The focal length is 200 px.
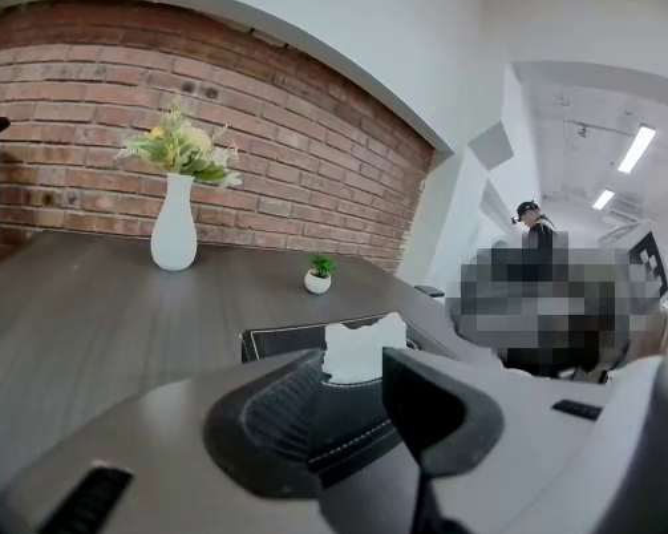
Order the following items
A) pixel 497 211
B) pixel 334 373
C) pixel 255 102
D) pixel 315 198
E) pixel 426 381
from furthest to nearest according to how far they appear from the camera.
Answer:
pixel 497 211
pixel 315 198
pixel 255 102
pixel 334 373
pixel 426 381

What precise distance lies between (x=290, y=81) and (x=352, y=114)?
26.8cm

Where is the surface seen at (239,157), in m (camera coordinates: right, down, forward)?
(-0.292, -0.328, 0.536)

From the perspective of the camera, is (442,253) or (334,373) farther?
(442,253)

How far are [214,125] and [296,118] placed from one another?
262mm

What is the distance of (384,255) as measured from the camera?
1.061 metres

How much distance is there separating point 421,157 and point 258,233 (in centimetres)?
91.4

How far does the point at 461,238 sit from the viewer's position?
109.7 cm

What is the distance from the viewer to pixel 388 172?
859 millimetres

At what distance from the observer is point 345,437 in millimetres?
104

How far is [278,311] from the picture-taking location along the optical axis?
14.69 inches

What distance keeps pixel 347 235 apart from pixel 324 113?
499 millimetres

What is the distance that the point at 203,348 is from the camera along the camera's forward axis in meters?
0.239

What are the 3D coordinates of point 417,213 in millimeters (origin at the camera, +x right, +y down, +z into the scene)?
(478, -308, 1063)

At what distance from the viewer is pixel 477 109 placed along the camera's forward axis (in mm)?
715

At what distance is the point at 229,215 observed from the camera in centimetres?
59.0

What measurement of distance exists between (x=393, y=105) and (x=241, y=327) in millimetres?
894

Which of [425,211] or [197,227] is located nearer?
[197,227]

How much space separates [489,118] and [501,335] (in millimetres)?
1162

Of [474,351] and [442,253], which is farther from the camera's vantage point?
[442,253]

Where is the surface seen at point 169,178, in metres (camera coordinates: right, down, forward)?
(-0.339, -0.173, 0.327)

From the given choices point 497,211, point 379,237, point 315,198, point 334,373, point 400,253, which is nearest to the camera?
point 334,373

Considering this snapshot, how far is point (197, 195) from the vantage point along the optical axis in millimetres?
516
